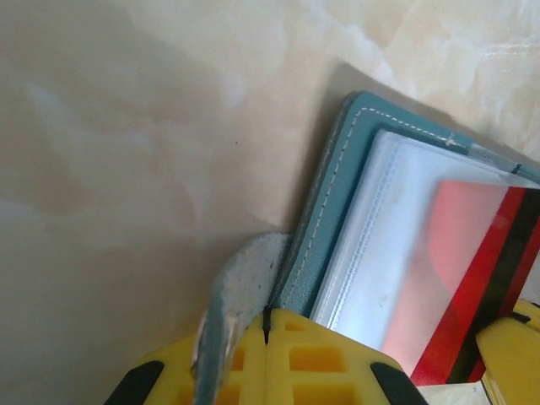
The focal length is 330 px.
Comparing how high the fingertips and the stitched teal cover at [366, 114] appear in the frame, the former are lower.
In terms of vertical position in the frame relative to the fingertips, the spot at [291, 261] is further up.
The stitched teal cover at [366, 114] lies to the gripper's right.
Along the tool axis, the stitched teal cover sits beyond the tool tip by 13 mm.
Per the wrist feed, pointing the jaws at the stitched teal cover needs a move up.
